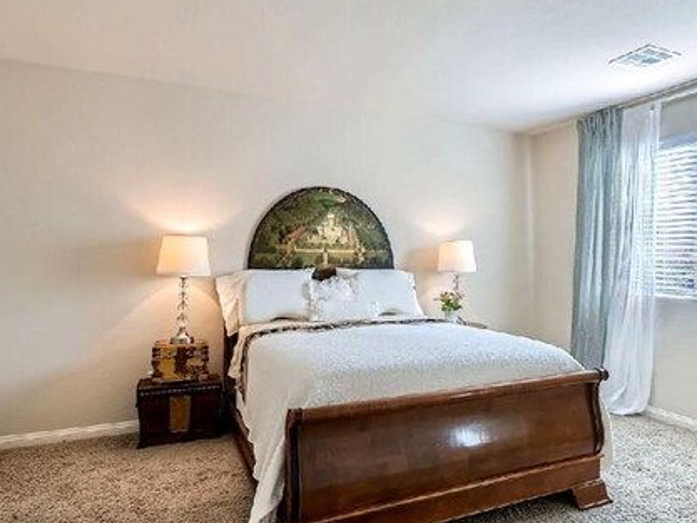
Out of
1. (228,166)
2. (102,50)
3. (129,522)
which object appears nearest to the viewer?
(129,522)

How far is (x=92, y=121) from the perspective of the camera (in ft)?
11.7

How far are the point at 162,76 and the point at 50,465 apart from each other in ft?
8.25

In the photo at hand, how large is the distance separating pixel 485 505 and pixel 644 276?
2.43 m

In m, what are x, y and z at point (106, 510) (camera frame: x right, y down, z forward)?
(-1.11, 1.16, 2.44)

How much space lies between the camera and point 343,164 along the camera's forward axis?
13.6 ft

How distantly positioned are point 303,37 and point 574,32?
149 cm

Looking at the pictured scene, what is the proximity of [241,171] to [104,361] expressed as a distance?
1.62 meters

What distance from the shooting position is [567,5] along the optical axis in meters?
2.40

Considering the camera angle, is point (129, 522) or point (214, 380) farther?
point (214, 380)

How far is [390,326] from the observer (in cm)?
314

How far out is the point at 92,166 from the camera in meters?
3.57

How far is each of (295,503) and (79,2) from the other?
99.6 inches

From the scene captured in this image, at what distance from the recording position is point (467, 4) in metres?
2.44

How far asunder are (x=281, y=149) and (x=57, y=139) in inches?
56.6

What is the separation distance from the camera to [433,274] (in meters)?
4.44

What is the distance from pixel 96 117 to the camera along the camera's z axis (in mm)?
3581

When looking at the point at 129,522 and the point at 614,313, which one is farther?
the point at 614,313

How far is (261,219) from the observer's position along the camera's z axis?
391 cm

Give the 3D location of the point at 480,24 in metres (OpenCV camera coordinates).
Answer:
(0.71, -1.25, 2.63)

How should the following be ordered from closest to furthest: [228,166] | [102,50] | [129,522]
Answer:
[129,522], [102,50], [228,166]

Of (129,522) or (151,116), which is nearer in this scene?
(129,522)

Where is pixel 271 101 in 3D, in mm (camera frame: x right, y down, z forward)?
(-564, -1222, 3979)
